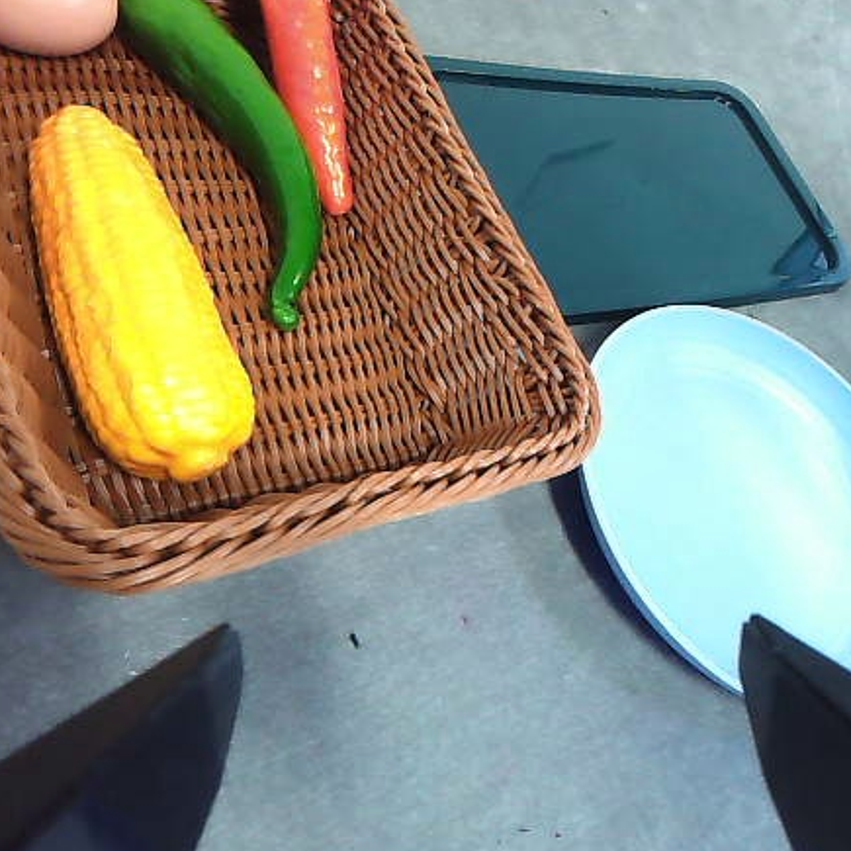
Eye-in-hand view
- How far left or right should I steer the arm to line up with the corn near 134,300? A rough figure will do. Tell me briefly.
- 11 cm left, more or less.
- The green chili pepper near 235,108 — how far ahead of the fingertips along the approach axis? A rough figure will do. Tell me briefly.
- Estimated 27 cm.
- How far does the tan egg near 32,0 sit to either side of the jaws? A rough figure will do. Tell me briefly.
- 17 cm left, roughly.
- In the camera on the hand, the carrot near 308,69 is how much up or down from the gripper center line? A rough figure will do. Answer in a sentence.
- I'd say 8 cm up.
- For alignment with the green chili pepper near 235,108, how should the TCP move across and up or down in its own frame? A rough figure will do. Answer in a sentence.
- Shift 10 cm left and 7 cm up.
